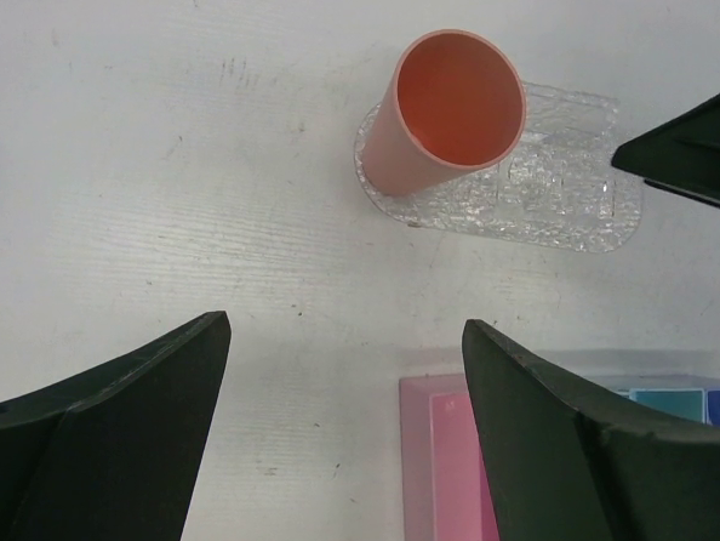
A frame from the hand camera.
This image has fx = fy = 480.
what depth is the surface at x=249, y=271 at
[metres] Reply in plain English.
The z-distance from the camera to the surface at x=249, y=271 is 0.379 m.
Quick one: the surface at x=190, y=380 or the surface at x=675, y=379, which is farther out from the camera? Reply in plain English.
When the surface at x=675, y=379 and the surface at x=190, y=380 are compared by camera distance, the farther is the surface at x=675, y=379.
Tell me the distance from the viewpoint to the surface at x=607, y=480. [metres] Reply in plain English.
The estimated depth of the surface at x=607, y=480 from the camera is 0.061 m.
What distance separates the surface at x=446, y=483 from the camera, in metres? Reply in plain English.
The range from the camera to the surface at x=446, y=483 is 0.403 m.
